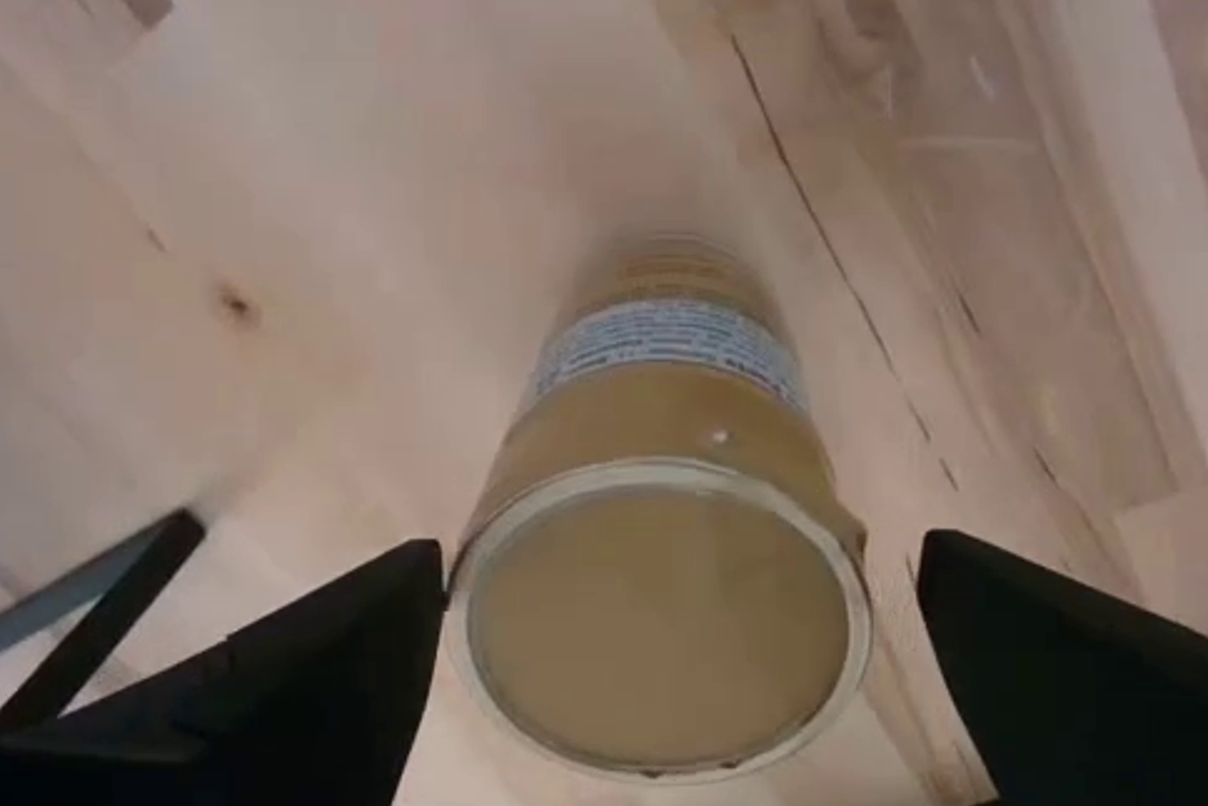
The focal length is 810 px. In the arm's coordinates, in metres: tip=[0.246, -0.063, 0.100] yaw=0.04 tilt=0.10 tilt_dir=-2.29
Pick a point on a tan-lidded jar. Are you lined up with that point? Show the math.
Tan-lidded jar: at (662, 632)
Going straight down, the gripper lands at: (698, 570)
Error right in the picture ≈ -0.004 m
Error up in the picture ≈ -0.010 m
Picture right, in the arm's axes = (cos(yaw), sin(yaw)) = (cos(0.04), sin(0.04)) = (0.999, 0.040)
Picture up, in the arm's axes = (-sin(yaw), cos(yaw)) = (-0.040, 0.999)
Move = error right × picture right + error up × picture up = -0.004 × (0.999, 0.040) + (-0.010) × (-0.040, 0.999) = (-0.004, -0.010) m
New position = tip + move = (0.246, -0.063) + (-0.004, -0.010) = (0.242, -0.073) m
Length of the move = √((-0.004)² + (-0.010)²) = 0.011 m
Lined up (within 0.02 m)? 0.011 < 0.02, so yes
